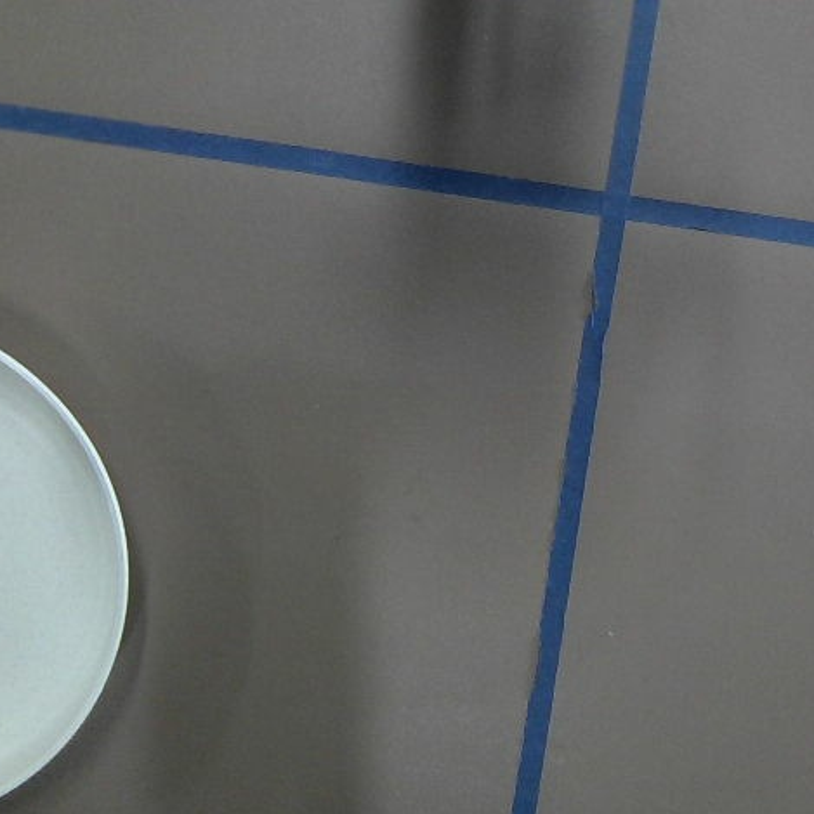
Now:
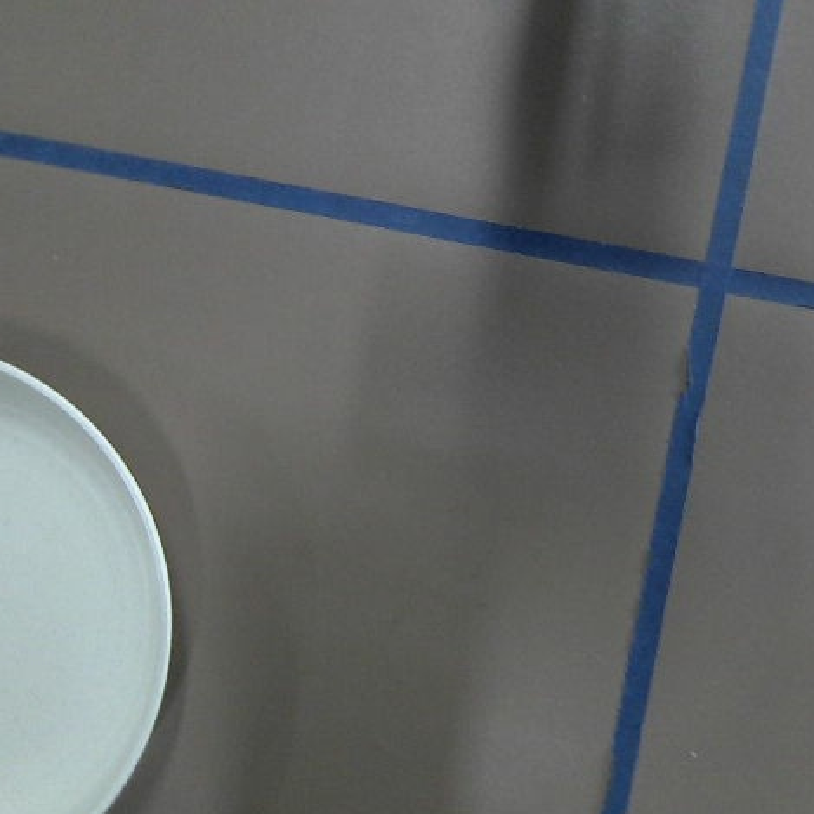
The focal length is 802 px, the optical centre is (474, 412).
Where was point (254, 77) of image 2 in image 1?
[162, 25]
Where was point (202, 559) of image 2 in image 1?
[152, 495]
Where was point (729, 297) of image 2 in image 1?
[629, 223]
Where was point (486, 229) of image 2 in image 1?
[401, 169]
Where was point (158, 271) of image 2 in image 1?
[84, 223]
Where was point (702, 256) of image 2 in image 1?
[602, 186]
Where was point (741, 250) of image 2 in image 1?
[638, 179]
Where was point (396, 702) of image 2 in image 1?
[344, 611]
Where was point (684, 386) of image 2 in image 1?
[591, 308]
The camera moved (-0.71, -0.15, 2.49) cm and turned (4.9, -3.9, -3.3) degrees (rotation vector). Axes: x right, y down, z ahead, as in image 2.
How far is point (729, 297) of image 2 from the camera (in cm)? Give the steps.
Same point in image 1: (629, 223)
Lens distortion: small
With the camera's turn undone = (629, 223) rotated by (-4.9, 3.9, 3.3) degrees = (692, 302)
Parallax in x = 692 − 729 = -37 px
Pixels from centre = 692 − 474 = 218 px
Depth = (focal length × move right − pixels from centre × move ahead) / parallax = (802 × (-0.71) − 218 × 2.49) / (-37) = (-569.42 − 542.82) / (-37) = -1112.24 / (-37) = 30.1 cm
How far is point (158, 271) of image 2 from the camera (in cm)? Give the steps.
Same point in image 1: (84, 223)
Lens distortion: small
With the camera's turn undone = (84, 223) rotated by (-4.9, 3.9, 3.3) degrees = (164, 279)
Parallax in y = 279 − 271 = 8 px, too small to triangulate
Depth by eye ≈ 31.1 cm
